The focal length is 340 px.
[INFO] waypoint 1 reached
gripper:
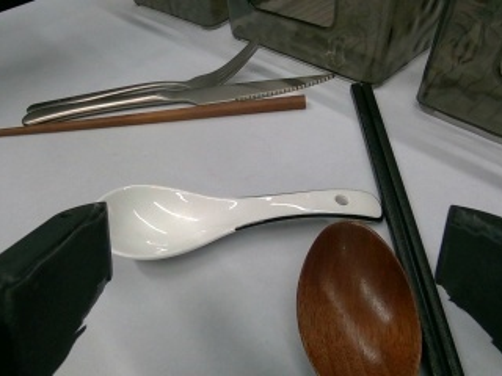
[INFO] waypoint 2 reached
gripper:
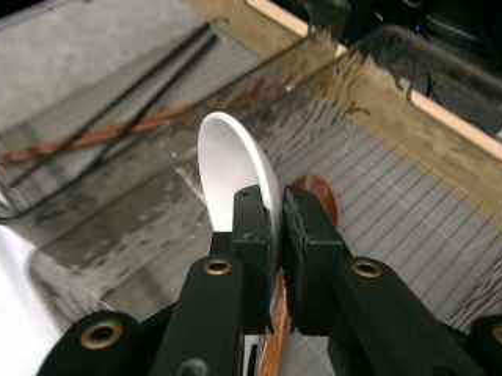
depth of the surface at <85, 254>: 6.6 in
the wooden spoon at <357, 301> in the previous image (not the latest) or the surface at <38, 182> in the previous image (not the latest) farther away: the surface at <38, 182> in the previous image (not the latest)
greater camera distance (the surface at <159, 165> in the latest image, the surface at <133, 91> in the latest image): the surface at <133, 91> in the latest image
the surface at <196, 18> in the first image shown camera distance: 12.8 in
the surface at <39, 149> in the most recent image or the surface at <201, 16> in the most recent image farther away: the surface at <201, 16> in the most recent image
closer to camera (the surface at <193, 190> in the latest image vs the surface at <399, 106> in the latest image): the surface at <193, 190> in the latest image
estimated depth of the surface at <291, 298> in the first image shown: 5.5 in
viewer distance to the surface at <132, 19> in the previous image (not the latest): 14.6 in
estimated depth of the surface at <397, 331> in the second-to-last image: 4.7 in
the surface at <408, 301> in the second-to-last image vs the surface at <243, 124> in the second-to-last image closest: the surface at <408, 301> in the second-to-last image
